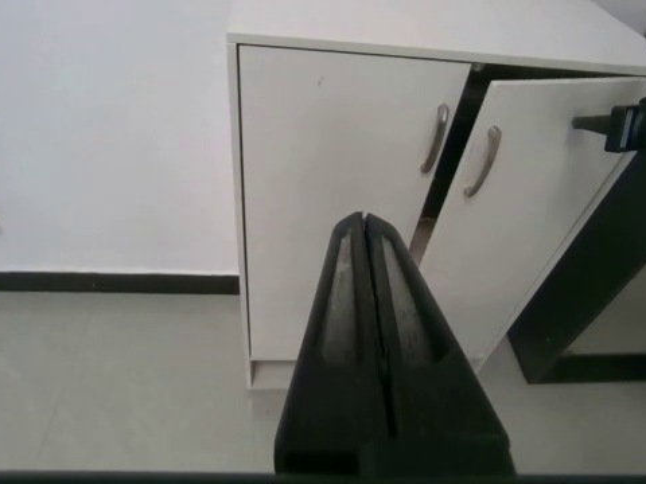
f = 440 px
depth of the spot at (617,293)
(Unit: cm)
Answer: Its depth is about 90 centimeters.
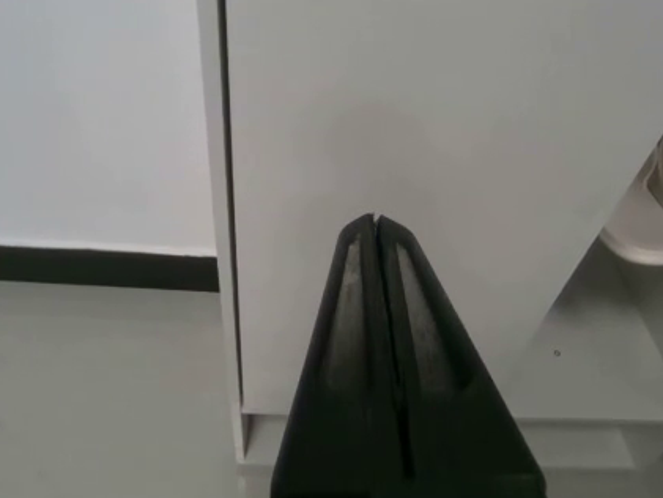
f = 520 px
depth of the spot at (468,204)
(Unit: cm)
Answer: Its depth is about 34 centimeters.
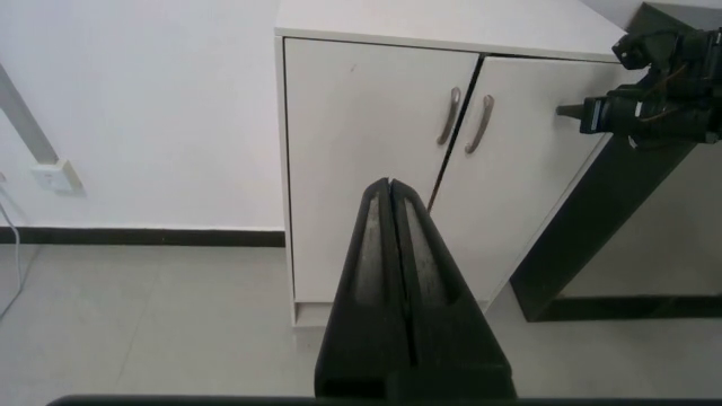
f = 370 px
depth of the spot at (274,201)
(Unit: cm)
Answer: Its depth is about 114 centimeters.
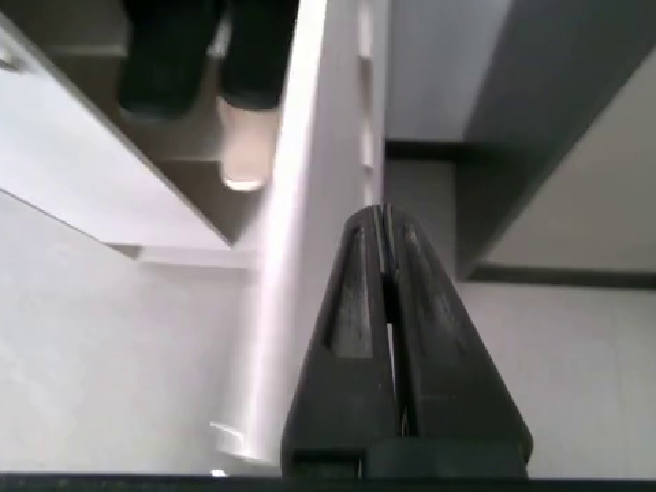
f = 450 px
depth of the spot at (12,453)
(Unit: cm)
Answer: Its depth is about 109 centimeters.
